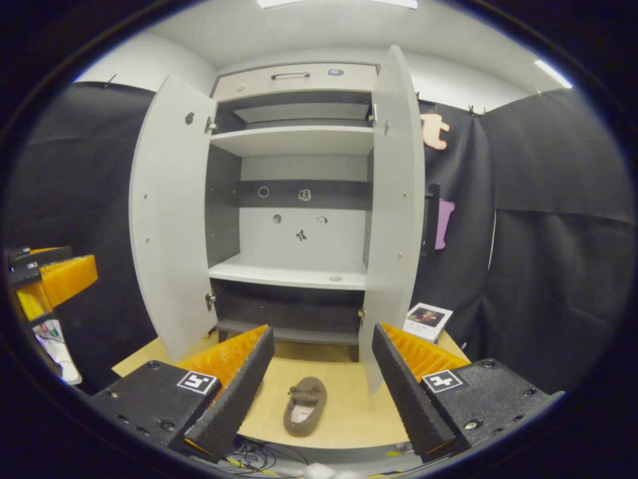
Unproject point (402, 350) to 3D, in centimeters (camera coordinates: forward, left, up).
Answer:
(10.2, -4.9, -7.4)

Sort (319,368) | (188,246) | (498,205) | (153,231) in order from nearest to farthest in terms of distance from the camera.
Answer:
(153,231) → (188,246) → (319,368) → (498,205)

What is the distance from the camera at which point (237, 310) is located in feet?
2.223

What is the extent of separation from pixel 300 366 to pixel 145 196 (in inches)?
25.89

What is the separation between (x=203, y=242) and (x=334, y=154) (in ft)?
1.881

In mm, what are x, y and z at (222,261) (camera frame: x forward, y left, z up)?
(687, 336, -87)

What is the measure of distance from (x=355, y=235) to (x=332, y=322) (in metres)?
0.378

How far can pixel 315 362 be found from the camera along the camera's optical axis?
56.7 centimetres

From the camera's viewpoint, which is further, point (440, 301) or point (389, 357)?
point (440, 301)

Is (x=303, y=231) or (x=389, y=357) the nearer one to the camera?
(x=389, y=357)

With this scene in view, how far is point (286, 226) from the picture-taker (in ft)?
2.701

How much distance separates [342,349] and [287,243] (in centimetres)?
49.9

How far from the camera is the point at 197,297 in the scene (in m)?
0.494

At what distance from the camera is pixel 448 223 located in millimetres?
951

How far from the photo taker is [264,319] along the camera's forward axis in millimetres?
636

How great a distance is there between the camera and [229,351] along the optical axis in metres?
0.101

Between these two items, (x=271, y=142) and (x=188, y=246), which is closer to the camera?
(x=188, y=246)

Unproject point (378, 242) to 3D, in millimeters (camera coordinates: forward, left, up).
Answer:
(444, -128, -7)

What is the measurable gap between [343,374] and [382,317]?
338 millimetres

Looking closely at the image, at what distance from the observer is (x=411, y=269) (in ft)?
0.856

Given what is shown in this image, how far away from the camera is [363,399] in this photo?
0.398 meters

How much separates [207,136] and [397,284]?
24.95 inches

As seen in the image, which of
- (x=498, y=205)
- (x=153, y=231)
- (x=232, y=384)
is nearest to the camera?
(x=232, y=384)
